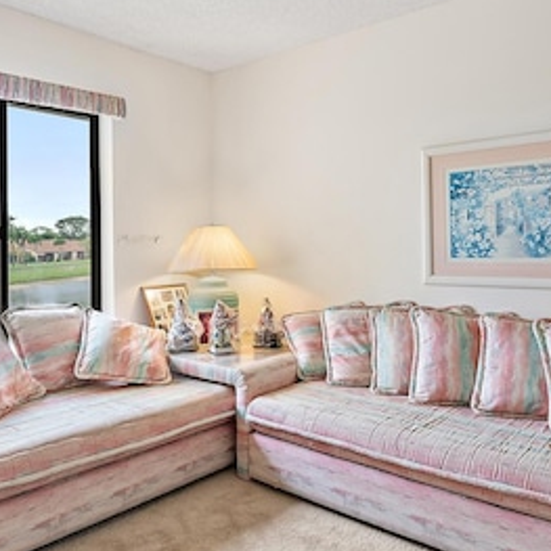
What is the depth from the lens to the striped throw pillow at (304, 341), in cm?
312.9
